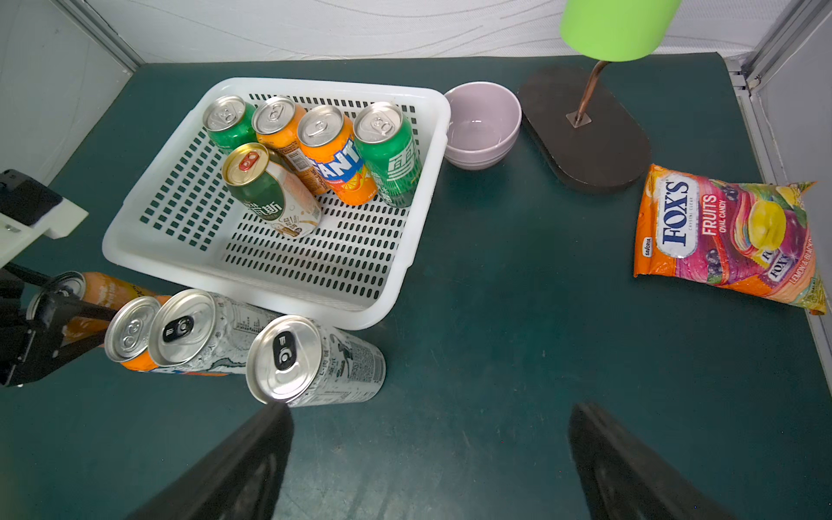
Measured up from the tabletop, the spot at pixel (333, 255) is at 0.0 cm.
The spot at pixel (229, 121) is 12.5 cm above the tabletop.
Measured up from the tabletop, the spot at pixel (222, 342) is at 13.6 cm.
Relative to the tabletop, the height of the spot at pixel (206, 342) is 14.6 cm.
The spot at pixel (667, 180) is 2.7 cm above the tabletop.
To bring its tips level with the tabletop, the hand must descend 23.2 cm.
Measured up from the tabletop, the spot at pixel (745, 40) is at 2.9 cm.
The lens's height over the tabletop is 33.9 cm.
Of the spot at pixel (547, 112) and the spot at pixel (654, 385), the spot at pixel (654, 385) is lower.
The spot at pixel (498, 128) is 2.8 cm above the tabletop.
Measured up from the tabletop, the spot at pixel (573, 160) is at 2.2 cm.
